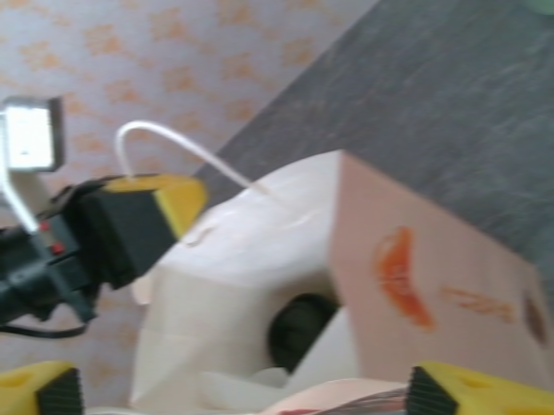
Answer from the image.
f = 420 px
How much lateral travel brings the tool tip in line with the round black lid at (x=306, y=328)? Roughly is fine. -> 6 centimetres to the right.
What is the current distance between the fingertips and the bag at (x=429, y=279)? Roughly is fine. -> 18 centimetres.
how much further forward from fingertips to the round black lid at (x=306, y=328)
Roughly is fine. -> 23 centimetres.
